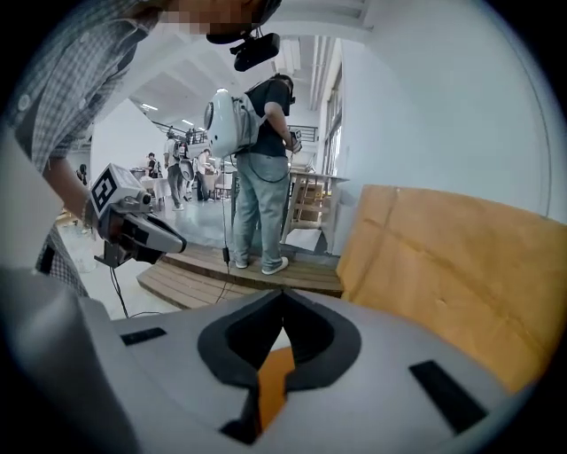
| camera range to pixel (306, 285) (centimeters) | 96.3 |
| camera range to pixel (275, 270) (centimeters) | 106.8 |
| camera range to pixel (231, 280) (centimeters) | 101.4 |
